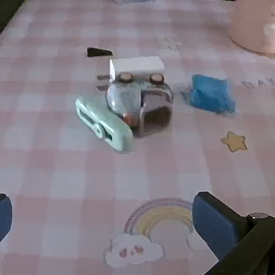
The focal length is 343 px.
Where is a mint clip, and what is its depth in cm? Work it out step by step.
Position in the image: (103, 124)
Endpoints: (79, 97), (130, 148)
Size in pixels = sqrt((130 - 79)^2 + (148 - 97)^2) = 72 px
Physical size ≈ 7.0 cm
Distance = focal length * physical size / size in pixels = 343 * 7.0 / 72 = 33.3 cm
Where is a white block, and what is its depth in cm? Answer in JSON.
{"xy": [136, 63], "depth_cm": 34.0}
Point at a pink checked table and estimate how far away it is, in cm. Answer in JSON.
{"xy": [56, 165], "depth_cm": 29.7}
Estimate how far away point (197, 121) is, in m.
0.339
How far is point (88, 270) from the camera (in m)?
0.223
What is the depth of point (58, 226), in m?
0.252
